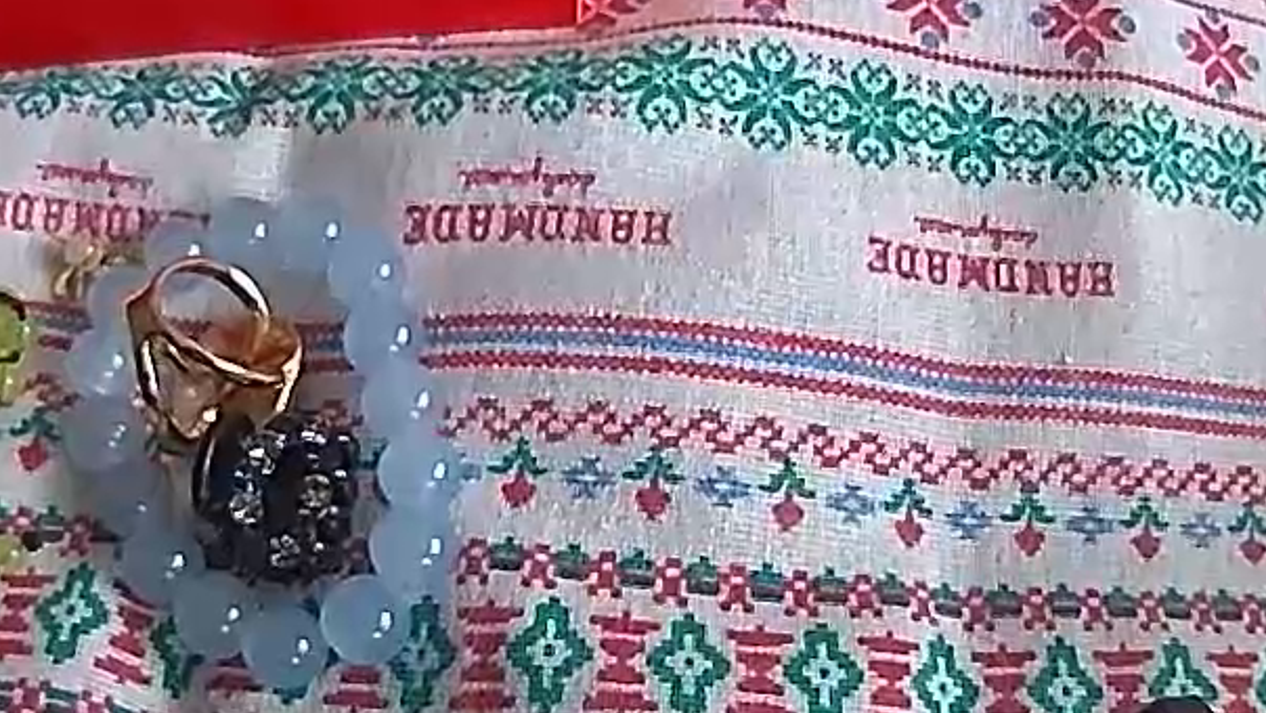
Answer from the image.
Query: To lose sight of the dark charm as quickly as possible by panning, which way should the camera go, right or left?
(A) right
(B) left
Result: A
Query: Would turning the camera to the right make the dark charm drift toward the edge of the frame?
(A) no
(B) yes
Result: B
